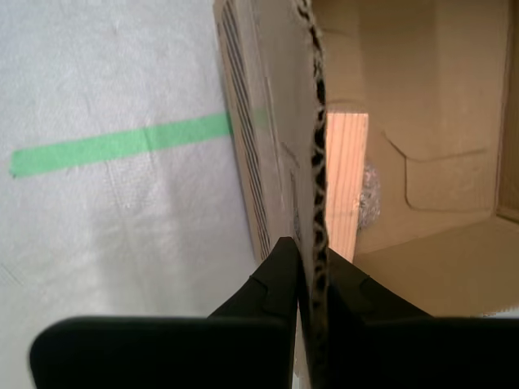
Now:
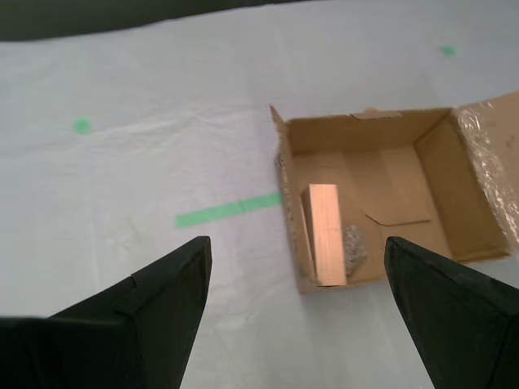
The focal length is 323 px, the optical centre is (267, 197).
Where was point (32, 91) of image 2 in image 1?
out of view
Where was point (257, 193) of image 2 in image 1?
[179, 115]
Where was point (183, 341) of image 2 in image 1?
on the gripper
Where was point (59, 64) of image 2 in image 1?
out of view
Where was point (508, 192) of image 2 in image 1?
out of view
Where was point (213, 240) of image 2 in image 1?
[93, 201]
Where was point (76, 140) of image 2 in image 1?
out of view
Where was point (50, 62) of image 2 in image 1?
out of view
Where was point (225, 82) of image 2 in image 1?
out of view
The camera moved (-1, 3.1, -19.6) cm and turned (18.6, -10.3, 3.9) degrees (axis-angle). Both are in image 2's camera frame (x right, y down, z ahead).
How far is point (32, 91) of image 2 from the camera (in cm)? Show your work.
Match in image 1: out of view, so can't triangulate
Depth ≈ 48.7 cm
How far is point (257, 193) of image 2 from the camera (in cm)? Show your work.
Match in image 1: (179, 115)
Lens distortion: small
Without the rotation = (179, 115) rotated by (-18.6, 10.3, -3.9) degrees = (239, 227)
Parallax in y = 227 - 193 = 34 px
Pixels from centre = 227 - 197 = 30 px
Depth = (focal length × move down - pixels from centre × move ahead) / parallax = (323 × 3.1 - 30 × (-19.6)) / 34 = (1001.3 - (-588)) / 34 = 1589.3 / 34 = 46.7 cm
